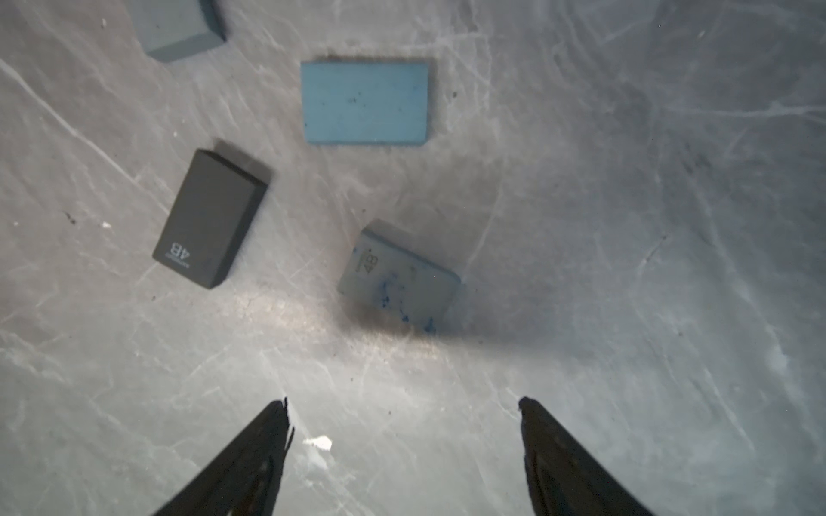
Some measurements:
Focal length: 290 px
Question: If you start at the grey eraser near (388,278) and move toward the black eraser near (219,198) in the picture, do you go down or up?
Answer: up

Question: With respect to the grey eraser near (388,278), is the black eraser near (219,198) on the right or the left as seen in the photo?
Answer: left

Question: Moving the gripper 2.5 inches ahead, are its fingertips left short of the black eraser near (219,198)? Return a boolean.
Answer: false

